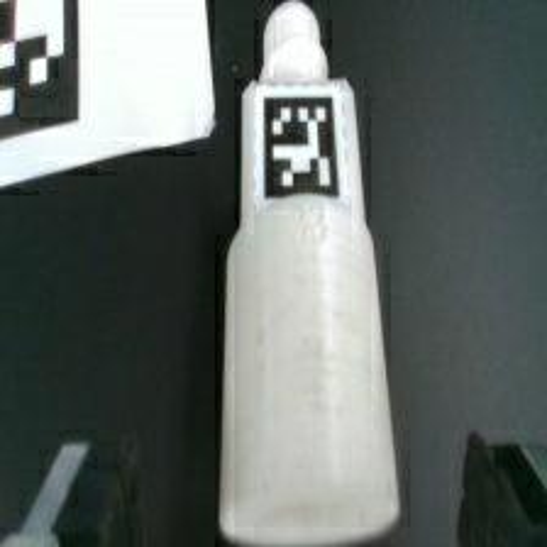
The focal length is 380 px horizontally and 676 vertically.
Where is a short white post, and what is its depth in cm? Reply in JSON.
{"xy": [306, 306], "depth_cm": 8.5}
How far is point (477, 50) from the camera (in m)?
0.152
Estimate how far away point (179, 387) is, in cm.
12.5
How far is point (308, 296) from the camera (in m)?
0.086
